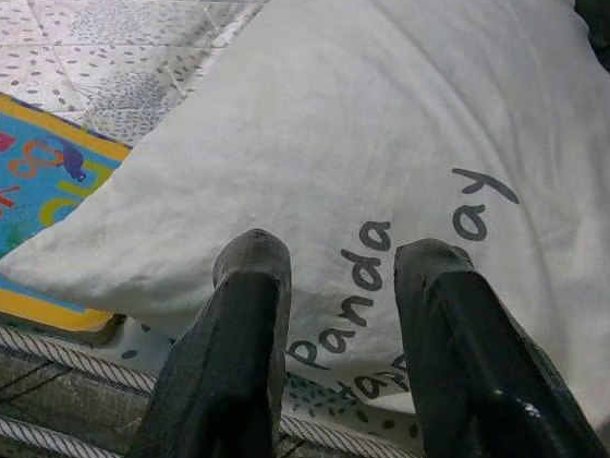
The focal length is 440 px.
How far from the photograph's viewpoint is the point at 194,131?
0.248 meters

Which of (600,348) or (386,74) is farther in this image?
(386,74)

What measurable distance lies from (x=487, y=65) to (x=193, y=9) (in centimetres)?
44.0

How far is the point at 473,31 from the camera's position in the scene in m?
0.281

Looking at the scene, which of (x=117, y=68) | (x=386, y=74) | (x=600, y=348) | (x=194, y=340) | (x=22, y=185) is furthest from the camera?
(x=117, y=68)

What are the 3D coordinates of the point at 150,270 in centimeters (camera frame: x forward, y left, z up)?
(21.8, 7.5, -2.1)

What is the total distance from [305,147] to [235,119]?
0.148ft

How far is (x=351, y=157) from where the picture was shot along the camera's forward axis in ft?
0.726

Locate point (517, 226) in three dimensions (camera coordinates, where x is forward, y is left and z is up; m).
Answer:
(0.204, -0.098, 0.001)

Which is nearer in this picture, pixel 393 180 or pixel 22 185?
pixel 393 180

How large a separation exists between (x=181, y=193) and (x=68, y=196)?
0.470 feet

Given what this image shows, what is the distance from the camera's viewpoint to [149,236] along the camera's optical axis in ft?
0.739

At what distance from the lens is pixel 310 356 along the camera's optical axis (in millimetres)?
227

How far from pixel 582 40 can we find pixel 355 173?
0.802 ft

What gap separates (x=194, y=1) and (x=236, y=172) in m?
0.458

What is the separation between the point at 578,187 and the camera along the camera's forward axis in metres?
0.220

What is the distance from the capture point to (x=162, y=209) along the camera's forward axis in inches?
9.08

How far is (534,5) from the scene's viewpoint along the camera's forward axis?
331 mm

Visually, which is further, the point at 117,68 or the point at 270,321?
the point at 117,68

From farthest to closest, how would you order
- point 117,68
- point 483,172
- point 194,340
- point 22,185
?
1. point 117,68
2. point 22,185
3. point 483,172
4. point 194,340

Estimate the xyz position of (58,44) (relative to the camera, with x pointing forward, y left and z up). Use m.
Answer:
(0.448, 0.246, 0.184)

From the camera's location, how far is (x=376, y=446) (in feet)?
0.859

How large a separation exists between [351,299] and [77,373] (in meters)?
0.168
